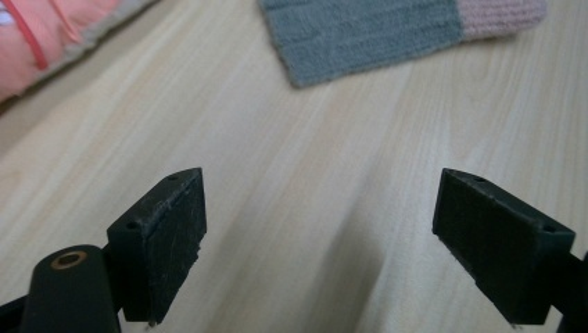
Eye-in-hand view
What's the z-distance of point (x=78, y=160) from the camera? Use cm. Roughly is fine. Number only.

13

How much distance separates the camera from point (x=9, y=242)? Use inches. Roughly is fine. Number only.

4

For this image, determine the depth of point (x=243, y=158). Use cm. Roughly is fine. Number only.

13

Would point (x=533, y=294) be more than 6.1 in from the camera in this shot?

no

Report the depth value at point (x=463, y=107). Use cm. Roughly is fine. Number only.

16

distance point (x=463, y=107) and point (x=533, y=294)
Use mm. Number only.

115

